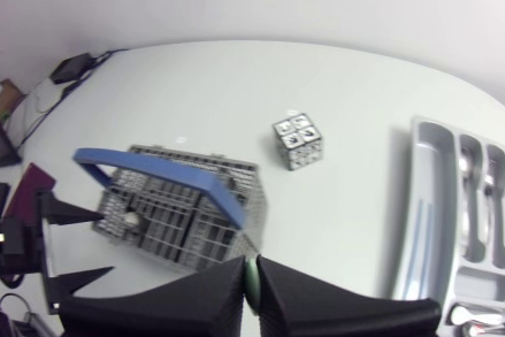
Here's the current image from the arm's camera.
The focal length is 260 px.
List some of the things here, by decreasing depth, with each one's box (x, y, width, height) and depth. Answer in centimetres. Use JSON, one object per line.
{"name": "black and white cube", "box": [274, 114, 49, 56], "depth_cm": 39.0}
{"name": "silver spoon", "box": [459, 147, 15, 108], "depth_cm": 35.5}

